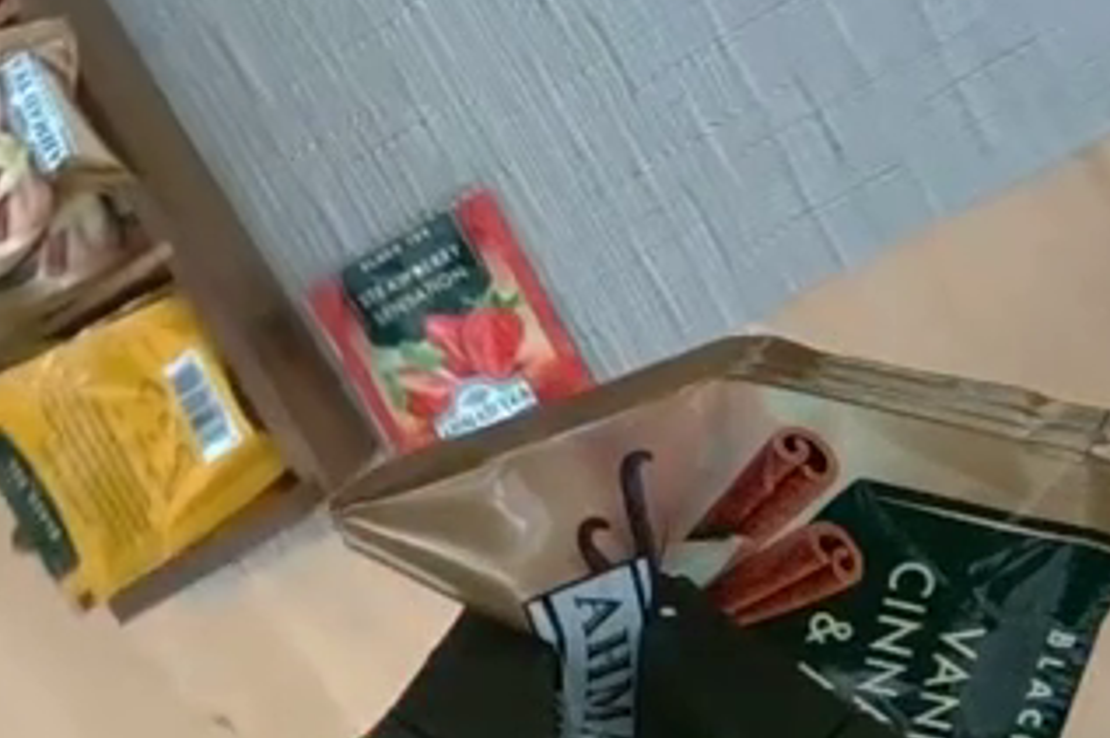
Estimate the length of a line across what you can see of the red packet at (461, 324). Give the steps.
Actual size: about 6.3 cm
Endpoints: (355, 381), (537, 284)
Apparent size = sqrt((537 - 355)^2 + (381 - 284)^2) = 206 px
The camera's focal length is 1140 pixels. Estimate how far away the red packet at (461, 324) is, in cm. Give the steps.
Depth = focal length * actual size / apparent size = 1140 * 6.3 / 206 = 34.9 cm
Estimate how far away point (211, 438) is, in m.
0.314
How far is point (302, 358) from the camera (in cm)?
34.0
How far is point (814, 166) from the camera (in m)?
0.317
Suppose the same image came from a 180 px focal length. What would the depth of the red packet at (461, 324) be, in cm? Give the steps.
Depth = focal length * actual size / apparent size = 180 * 6.3 / 206 = 5.5 cm
